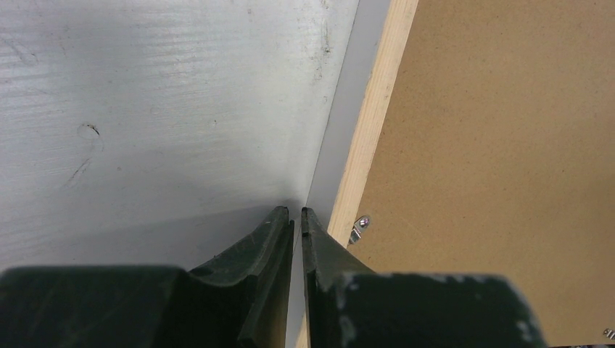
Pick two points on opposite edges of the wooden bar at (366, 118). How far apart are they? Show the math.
Physical size: about 1.1 cm
Opposite edges: (358, 116), (382, 123)
Apparent size = sqrt((382 - 358)^2 + (123 - 116)^2) = 25 px
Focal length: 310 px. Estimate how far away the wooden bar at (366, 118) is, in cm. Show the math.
Depth = focal length * physical size / apparent size = 310 * 1.1 / 25 = 13.6 cm
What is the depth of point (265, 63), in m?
0.126
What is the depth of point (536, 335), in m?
0.030
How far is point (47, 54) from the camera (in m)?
0.091
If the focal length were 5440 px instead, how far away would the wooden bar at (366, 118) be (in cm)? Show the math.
Depth = focal length * physical size / apparent size = 5440 * 1.1 / 25 = 239.4 cm
